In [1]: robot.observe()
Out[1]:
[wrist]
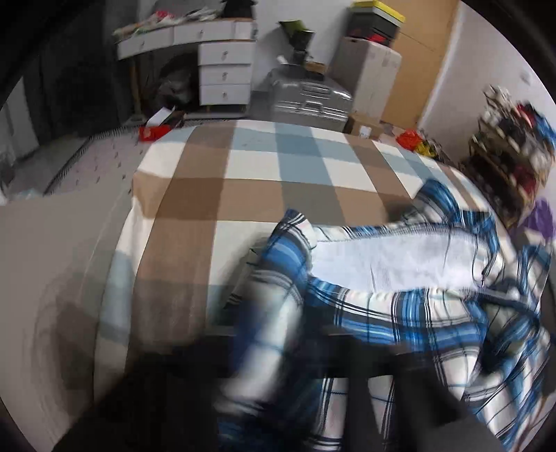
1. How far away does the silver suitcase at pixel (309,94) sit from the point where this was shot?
990mm
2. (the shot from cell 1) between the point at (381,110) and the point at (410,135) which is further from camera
the point at (410,135)
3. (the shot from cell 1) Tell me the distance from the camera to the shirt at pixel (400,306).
132mm
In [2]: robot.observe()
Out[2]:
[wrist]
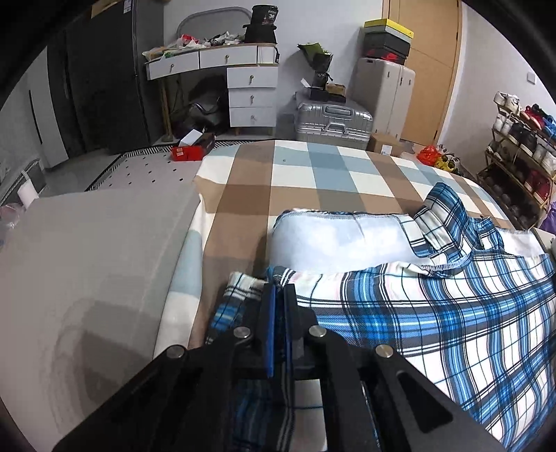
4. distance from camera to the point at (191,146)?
1119mm
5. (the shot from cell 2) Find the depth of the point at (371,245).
192mm
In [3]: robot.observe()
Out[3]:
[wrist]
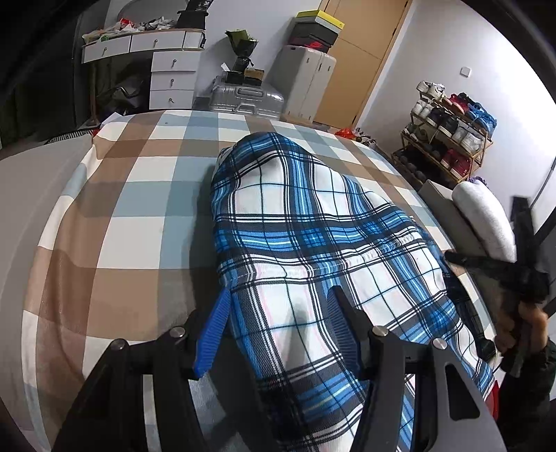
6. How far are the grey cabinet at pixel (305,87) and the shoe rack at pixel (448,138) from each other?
1095mm
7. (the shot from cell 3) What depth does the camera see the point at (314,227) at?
175mm
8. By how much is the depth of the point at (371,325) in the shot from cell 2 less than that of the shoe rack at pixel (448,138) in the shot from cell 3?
886mm
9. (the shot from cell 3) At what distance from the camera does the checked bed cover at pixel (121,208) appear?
181mm
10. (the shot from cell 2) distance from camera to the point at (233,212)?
243mm
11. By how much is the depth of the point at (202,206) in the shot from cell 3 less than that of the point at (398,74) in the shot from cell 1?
1066mm
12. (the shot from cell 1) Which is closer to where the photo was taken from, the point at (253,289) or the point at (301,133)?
the point at (253,289)
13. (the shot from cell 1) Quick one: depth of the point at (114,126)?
1086mm
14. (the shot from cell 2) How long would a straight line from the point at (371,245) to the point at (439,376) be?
135mm
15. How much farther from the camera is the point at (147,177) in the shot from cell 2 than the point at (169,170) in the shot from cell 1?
876mm
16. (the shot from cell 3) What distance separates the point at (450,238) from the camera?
376mm
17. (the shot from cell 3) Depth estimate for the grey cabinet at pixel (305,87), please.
1310mm
